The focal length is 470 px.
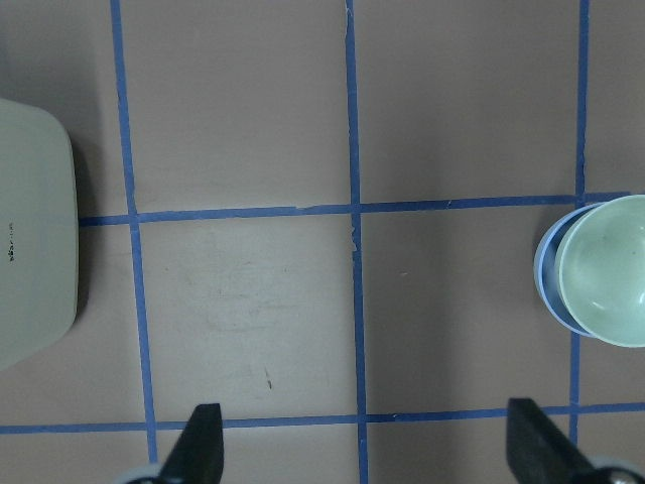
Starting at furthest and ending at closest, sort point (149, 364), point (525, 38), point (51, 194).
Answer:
point (149, 364) > point (525, 38) > point (51, 194)

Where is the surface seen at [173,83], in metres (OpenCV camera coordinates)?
(-0.158, -0.168, 0.490)

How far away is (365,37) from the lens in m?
0.48

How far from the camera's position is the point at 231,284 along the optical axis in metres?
0.51

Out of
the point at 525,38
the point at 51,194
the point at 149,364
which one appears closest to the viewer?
the point at 51,194

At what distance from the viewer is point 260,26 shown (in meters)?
0.48

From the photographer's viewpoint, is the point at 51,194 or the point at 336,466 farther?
the point at 336,466

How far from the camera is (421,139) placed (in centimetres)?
49.5

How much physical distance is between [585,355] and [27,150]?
602mm

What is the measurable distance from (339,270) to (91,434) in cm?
34.3

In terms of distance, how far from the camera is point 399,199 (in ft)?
1.65

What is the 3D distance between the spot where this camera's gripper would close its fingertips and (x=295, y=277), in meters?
0.36

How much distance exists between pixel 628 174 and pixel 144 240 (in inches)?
20.71

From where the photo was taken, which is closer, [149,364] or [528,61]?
[528,61]

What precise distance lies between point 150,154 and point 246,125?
0.11 m

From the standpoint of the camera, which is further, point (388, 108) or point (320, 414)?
point (320, 414)

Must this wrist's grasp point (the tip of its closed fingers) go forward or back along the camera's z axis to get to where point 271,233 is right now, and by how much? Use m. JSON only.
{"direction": "forward", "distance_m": 0.347}

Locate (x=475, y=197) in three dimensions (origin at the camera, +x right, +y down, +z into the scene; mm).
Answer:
(161, -50, 502)

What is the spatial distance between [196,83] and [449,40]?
0.27 metres

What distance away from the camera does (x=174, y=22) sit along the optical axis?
483mm

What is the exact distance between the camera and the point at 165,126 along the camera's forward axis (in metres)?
0.49

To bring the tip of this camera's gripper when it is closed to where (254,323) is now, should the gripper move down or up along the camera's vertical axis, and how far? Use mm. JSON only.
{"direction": "down", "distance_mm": 31}

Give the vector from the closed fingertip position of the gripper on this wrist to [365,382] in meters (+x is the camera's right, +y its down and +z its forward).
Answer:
(0.033, 0.099, 0.366)

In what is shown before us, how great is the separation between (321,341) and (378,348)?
6.3 cm

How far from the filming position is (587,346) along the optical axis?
0.52 metres

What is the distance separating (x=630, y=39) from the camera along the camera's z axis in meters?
0.48

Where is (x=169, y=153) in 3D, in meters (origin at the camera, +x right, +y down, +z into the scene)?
(-0.166, -0.096, 0.498)
